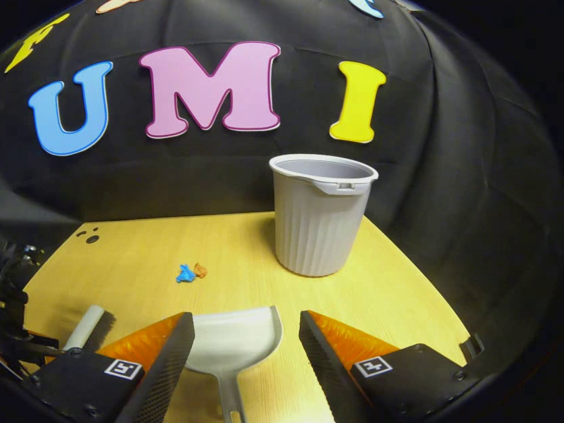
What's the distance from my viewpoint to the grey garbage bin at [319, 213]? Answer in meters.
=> Around 0.383 meters.
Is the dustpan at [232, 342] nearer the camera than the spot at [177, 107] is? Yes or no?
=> Yes
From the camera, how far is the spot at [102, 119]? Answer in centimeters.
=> Estimated at 40.4 centimeters.
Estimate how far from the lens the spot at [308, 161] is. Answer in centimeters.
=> The depth is 52.8 centimeters.
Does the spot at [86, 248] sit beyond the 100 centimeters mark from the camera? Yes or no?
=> No
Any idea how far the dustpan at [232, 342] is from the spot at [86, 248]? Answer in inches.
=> It's about 22.7 inches.
